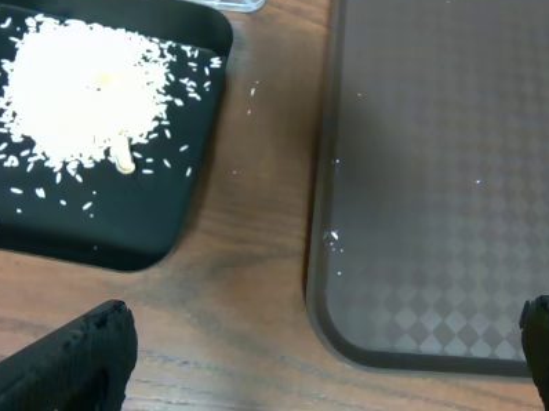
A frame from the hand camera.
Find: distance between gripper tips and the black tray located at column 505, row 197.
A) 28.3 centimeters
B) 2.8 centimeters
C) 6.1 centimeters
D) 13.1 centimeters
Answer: A) 28.3 centimeters
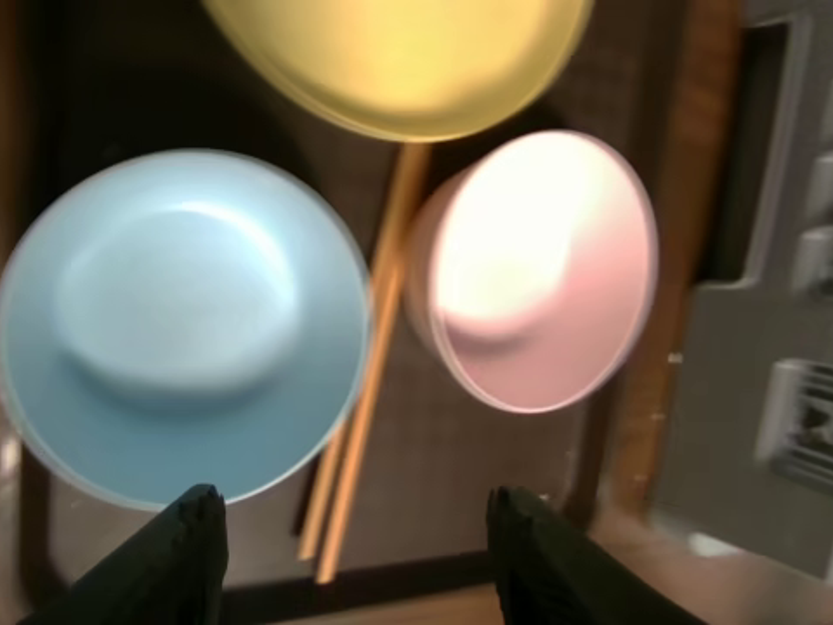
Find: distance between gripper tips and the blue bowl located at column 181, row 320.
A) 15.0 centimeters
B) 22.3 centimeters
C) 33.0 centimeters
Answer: A) 15.0 centimeters
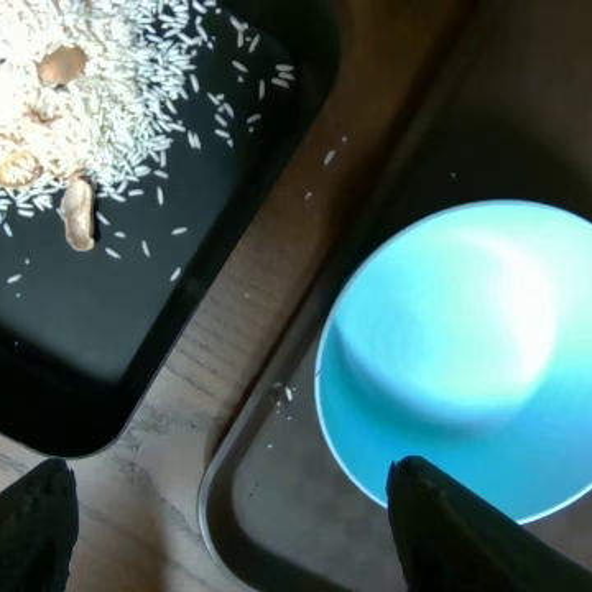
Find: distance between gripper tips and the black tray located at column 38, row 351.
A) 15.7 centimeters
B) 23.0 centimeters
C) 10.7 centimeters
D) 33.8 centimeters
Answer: A) 15.7 centimeters
